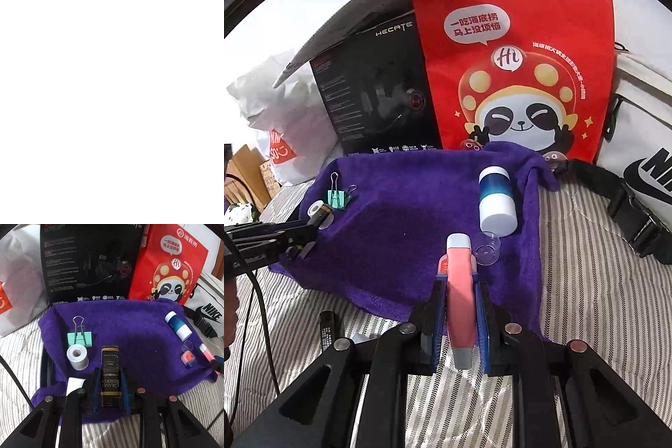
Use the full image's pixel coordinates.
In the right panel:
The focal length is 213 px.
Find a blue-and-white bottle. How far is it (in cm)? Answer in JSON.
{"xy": [496, 202], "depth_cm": 19.4}
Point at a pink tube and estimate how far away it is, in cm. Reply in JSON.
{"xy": [460, 289], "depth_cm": 11.5}
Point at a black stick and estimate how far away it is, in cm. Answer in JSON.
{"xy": [327, 332], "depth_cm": 16.0}
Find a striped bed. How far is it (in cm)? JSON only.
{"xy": [612, 292], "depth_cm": 16.1}
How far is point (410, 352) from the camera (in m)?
0.07
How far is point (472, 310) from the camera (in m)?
0.11
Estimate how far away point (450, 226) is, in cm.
22.8
